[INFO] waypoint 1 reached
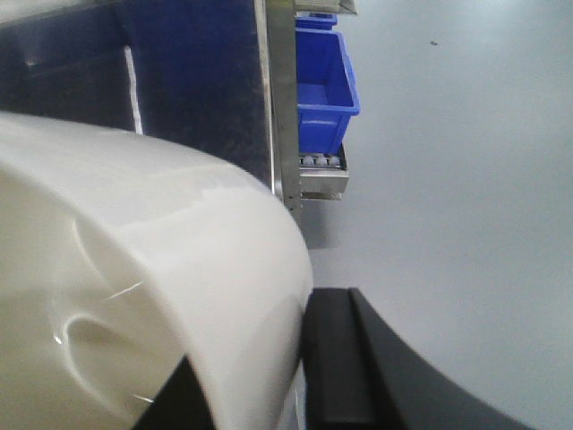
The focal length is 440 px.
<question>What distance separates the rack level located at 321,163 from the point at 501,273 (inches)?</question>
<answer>22.3 inches</answer>
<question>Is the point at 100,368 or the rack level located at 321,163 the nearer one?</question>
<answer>The point at 100,368</answer>
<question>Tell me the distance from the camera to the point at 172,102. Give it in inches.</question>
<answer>16.8 inches</answer>
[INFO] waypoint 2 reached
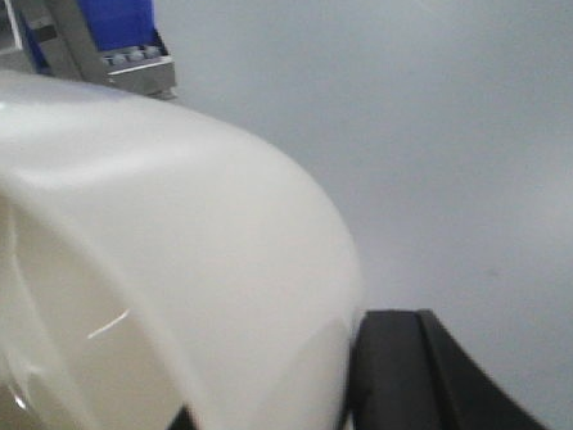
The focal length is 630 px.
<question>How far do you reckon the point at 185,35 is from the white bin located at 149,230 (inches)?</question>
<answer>66.0 inches</answer>
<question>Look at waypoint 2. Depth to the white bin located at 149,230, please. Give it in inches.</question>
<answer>4.5 inches</answer>
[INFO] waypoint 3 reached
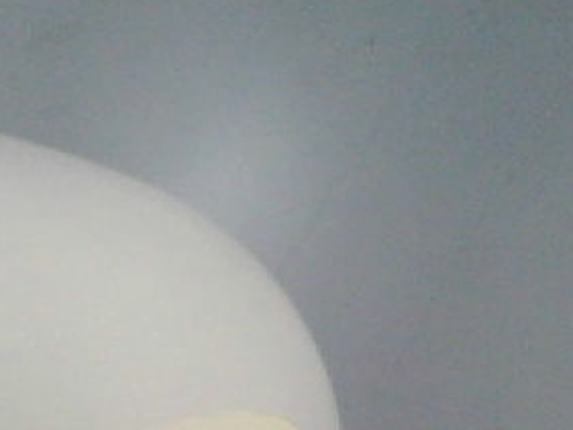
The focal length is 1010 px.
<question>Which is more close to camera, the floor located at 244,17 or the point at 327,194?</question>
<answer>The point at 327,194</answer>
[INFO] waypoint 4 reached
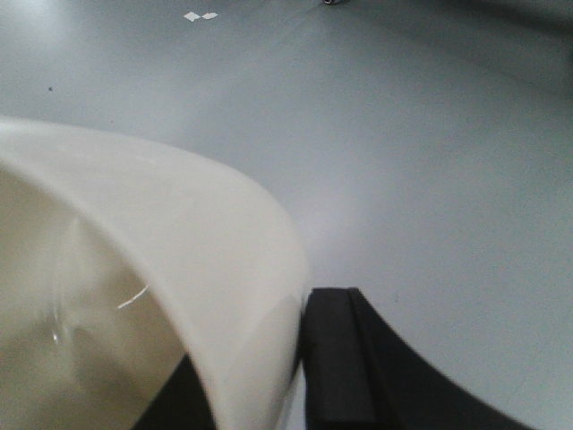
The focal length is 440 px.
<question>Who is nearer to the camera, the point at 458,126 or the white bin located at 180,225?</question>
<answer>The white bin located at 180,225</answer>
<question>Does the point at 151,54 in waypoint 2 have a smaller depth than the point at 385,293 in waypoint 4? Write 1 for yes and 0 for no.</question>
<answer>0</answer>
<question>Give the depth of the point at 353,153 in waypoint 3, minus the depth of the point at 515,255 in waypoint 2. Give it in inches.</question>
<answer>9.5 inches</answer>
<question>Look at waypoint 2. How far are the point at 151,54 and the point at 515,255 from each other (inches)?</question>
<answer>33.1 inches</answer>
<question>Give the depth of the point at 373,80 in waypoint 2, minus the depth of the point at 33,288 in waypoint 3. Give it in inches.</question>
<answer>56.4 inches</answer>
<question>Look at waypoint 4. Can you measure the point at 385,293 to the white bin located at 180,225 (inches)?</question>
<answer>40.1 inches</answer>
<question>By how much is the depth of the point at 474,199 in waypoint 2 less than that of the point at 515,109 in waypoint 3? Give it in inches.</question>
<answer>7.8 inches</answer>
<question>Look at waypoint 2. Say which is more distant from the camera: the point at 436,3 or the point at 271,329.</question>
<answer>The point at 436,3</answer>
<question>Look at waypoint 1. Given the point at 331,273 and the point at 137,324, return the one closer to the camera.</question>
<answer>The point at 137,324</answer>
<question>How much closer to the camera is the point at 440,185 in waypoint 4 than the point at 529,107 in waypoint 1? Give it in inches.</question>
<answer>8.7 inches</answer>
